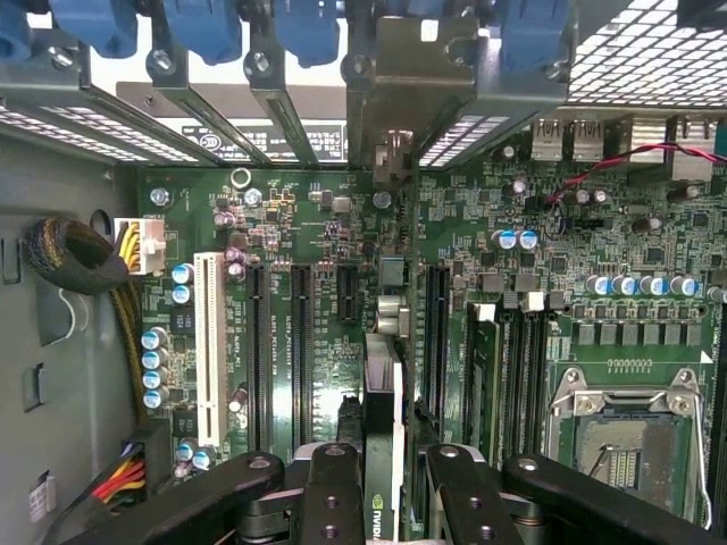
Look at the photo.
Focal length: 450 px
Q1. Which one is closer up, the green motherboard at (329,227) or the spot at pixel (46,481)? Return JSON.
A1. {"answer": "spot at pixel (46,481)"}

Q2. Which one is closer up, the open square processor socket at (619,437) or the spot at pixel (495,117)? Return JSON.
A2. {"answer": "spot at pixel (495,117)"}

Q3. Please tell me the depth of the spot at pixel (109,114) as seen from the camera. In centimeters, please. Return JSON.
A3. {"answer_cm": 11.2}

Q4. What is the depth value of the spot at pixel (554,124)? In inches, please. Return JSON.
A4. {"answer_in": 7.3}

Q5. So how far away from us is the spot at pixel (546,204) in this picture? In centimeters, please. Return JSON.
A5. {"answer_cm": 19.0}

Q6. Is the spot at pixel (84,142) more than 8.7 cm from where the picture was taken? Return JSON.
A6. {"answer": true}

